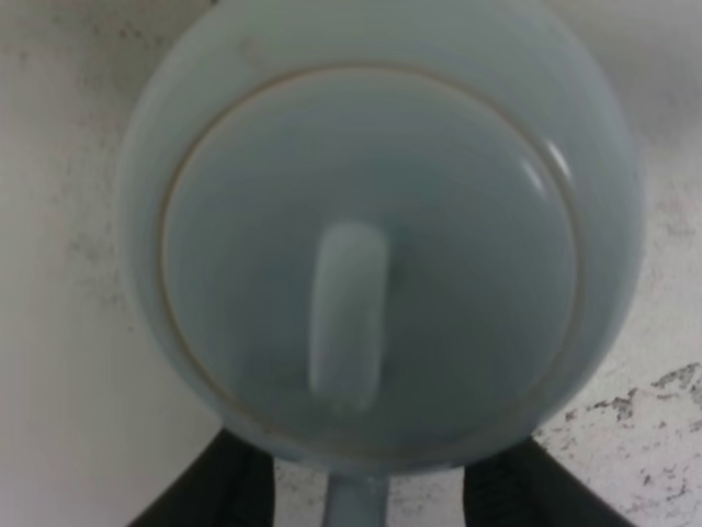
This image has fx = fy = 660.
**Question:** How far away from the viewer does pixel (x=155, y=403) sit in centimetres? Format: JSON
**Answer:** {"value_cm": 17.3}

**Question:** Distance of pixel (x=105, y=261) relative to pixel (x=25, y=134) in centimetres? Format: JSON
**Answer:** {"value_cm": 3.3}

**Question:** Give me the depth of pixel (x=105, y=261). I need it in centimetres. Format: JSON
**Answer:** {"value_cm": 16.0}

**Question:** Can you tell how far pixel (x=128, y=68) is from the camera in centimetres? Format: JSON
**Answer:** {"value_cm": 14.3}

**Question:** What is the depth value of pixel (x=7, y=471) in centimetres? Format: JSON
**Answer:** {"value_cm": 18.6}

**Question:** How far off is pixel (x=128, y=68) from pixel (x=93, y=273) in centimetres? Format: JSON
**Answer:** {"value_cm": 5.0}

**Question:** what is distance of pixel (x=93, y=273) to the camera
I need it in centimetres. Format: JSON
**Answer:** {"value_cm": 16.1}

